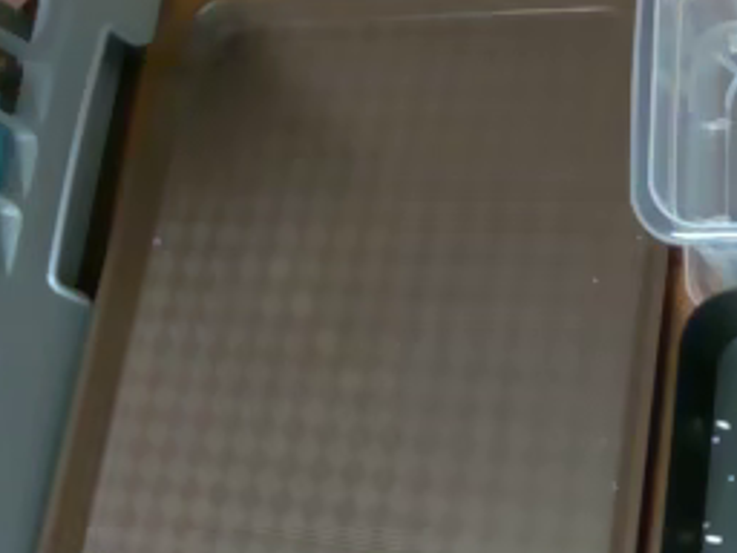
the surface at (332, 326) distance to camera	469 mm
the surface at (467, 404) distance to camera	425 mm
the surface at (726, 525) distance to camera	357 mm
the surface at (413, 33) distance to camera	493 mm
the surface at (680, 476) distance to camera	365 mm
